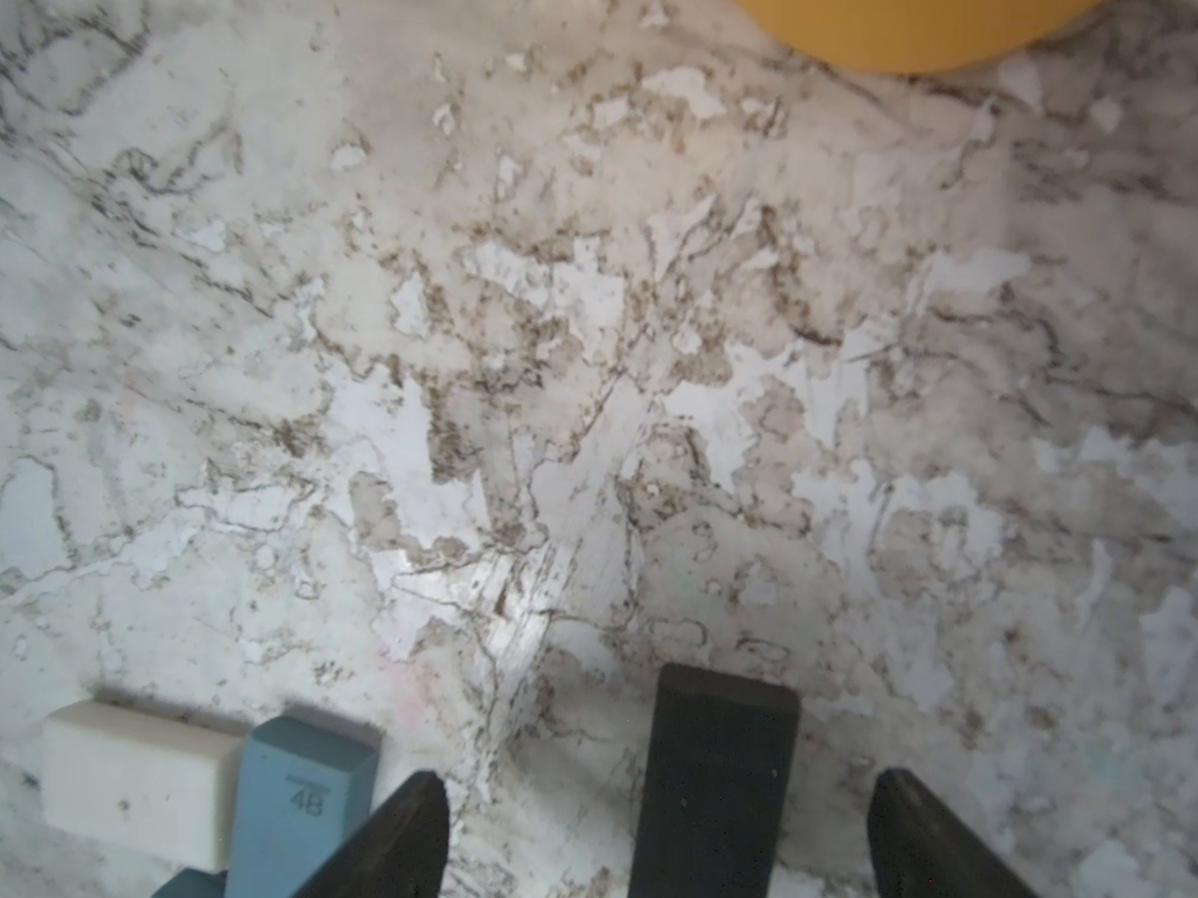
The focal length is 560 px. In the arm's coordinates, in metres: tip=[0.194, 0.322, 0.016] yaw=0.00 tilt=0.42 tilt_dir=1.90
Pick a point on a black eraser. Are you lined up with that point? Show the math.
Black eraser: at (713, 793)
Spot straight below the gripper: (650, 795)
Error right in the image: about 0.011 m
Error up in the image: about 0.002 m
Image right, in the arm's axes = (cos(yaw), sin(yaw)) = (cos(0.00), sin(0.00)) = (1.000, 0.000)
Image up, in the arm's axes = (-sin(yaw), cos(yaw)) = (0.000, 1.000)
Move = error right * image right + error up * image up = 0.011 * (1.000, 0.000) + 0.002 * (0.000, 1.000) = (0.011, 0.002) m
New position = tip + move = (0.194, 0.322) + (0.011, 0.002) = (0.205, 0.324) m
Length of the move = sqrt(0.011^2 + 0.002^2) = 0.011 m
Lined up (within 0.02 m)? 0.011 < 0.02, so yes
